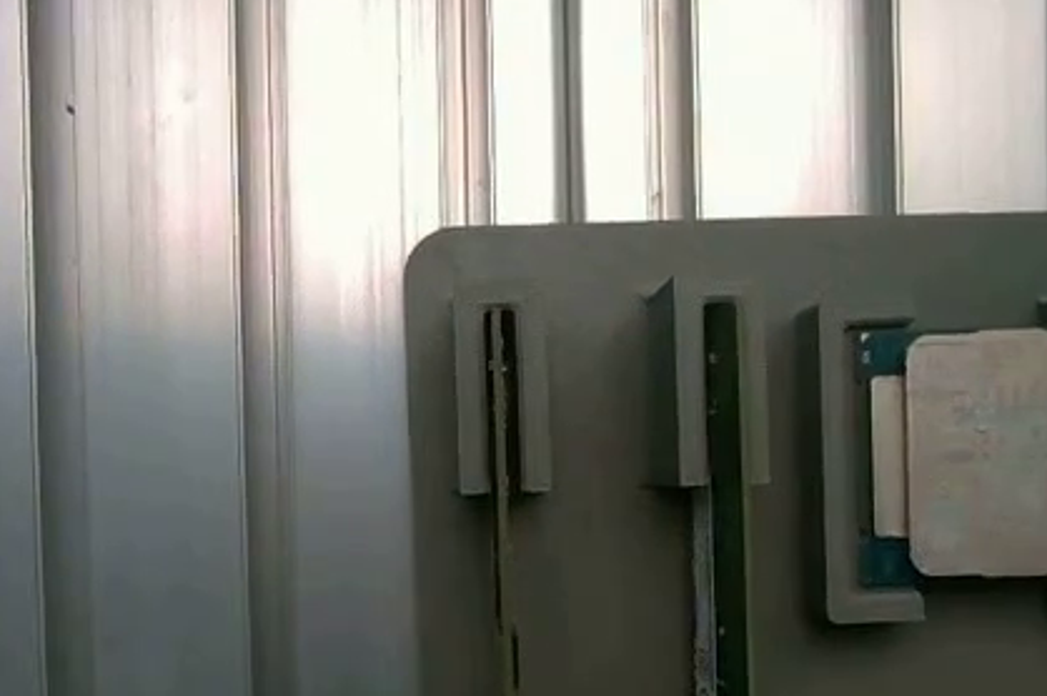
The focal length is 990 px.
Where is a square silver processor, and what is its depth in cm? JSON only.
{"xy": [1015, 411], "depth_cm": 17.1}
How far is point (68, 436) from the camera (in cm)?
19.1
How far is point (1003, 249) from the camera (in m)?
0.185
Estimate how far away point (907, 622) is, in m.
0.185
